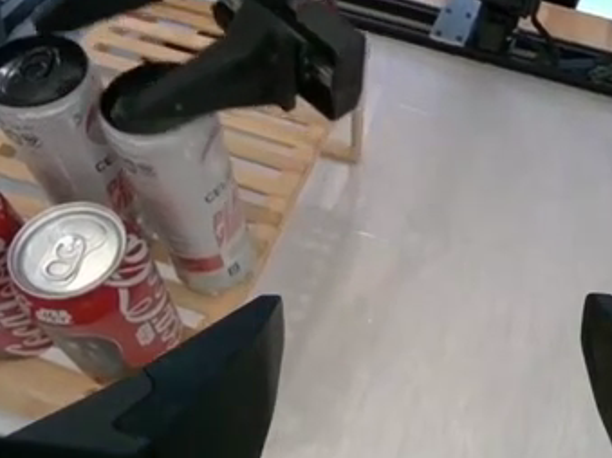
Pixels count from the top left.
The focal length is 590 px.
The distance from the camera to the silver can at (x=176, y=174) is 11.8 inches.
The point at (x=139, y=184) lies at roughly 12.5 inches from the camera.
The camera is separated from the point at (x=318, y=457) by 20.3 inches.
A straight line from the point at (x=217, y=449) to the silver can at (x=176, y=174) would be 9.3 inches long.
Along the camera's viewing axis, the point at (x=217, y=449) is 3.0 inches out.
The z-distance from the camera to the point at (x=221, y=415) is 3.1 inches.
